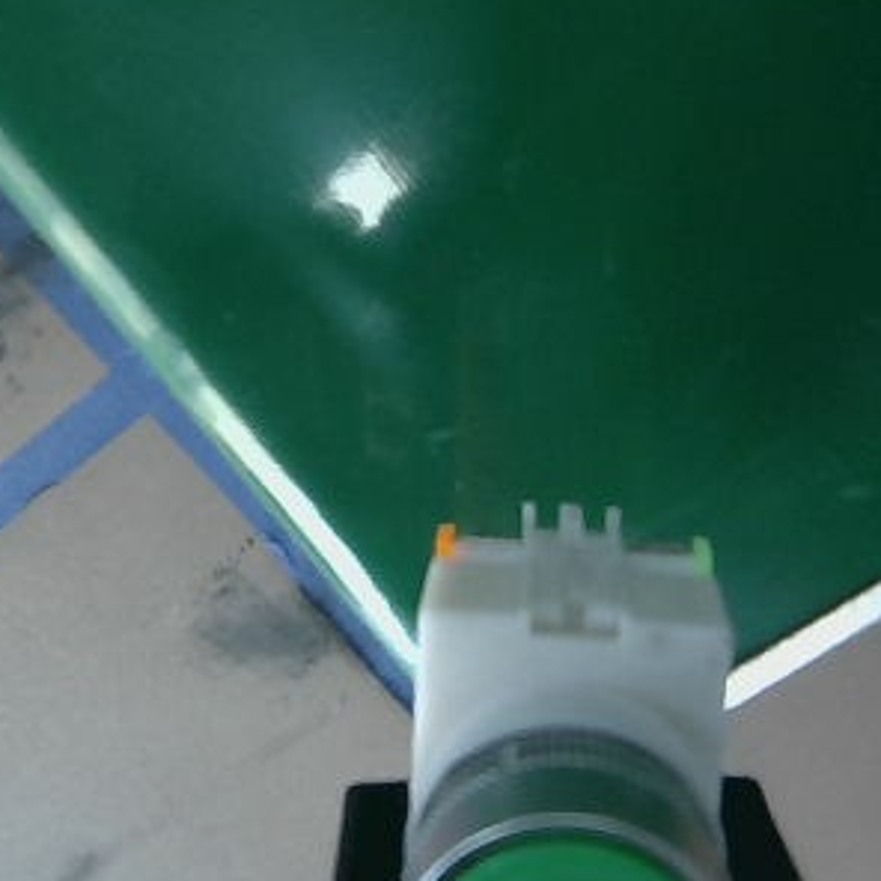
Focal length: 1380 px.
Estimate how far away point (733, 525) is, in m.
0.186
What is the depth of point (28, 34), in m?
0.170
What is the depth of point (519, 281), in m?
0.177
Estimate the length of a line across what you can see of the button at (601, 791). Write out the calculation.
True size: about 2.9 cm
Edge pixels: (409, 791), (721, 791)
Apparent size = 721 - 409 = 312 px
